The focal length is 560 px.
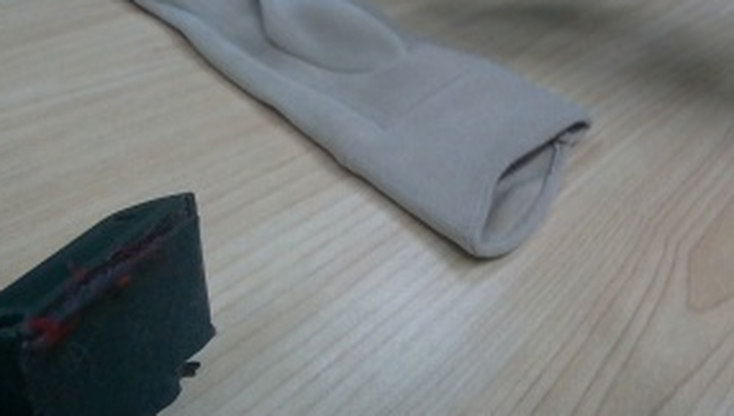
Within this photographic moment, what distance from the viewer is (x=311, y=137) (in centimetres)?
20.4

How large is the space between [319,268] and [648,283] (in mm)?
96

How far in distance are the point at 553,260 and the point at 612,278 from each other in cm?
1.8

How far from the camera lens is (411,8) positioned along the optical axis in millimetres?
286

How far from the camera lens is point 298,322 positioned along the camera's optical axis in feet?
0.48

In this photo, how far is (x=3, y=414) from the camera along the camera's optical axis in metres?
0.06

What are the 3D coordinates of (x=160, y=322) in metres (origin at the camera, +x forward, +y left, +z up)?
(0.078, 0.028, -0.015)

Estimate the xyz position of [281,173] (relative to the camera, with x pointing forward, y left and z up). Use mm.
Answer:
(189, 28, 12)

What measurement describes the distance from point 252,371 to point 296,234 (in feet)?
0.15

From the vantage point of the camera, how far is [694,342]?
0.465 feet

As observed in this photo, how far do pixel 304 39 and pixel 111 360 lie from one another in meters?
0.20

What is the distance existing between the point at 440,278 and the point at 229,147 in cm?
9.0

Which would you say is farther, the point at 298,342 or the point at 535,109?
the point at 535,109

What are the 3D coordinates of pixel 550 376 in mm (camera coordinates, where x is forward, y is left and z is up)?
(135, -46, -42)

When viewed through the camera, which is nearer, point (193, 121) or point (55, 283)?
point (55, 283)

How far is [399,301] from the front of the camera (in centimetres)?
15.1

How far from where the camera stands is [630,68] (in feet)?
0.82

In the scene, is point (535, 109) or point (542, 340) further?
point (535, 109)

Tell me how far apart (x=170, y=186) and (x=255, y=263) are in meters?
0.04

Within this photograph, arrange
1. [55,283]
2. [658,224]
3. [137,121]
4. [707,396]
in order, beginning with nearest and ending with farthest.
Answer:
[55,283]
[707,396]
[658,224]
[137,121]

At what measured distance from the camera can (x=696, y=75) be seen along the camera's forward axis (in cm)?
24.8

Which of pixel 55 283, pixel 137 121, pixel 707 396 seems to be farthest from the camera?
pixel 137 121

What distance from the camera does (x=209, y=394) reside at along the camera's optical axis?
0.13 metres
